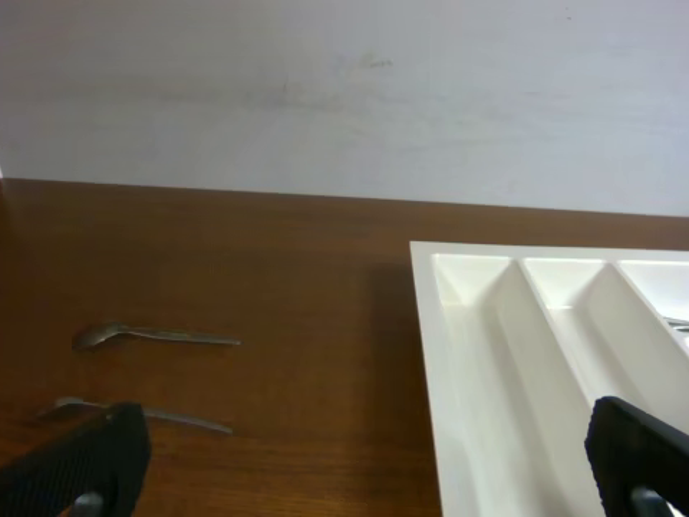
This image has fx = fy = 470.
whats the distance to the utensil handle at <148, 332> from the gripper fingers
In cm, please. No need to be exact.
33cm.

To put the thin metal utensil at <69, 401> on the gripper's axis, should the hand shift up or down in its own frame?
Down.

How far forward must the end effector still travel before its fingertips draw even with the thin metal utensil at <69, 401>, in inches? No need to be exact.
7in.

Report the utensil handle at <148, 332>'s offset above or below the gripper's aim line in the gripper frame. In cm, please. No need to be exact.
Down by 15cm.

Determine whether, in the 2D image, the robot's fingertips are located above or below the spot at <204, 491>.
Above.

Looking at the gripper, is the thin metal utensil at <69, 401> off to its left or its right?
Left.

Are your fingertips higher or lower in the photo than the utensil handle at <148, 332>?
Lower.

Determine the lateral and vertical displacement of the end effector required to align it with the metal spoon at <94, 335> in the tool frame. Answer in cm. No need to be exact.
Left by 22cm and down by 14cm.

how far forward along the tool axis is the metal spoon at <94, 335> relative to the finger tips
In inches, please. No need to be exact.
9in.

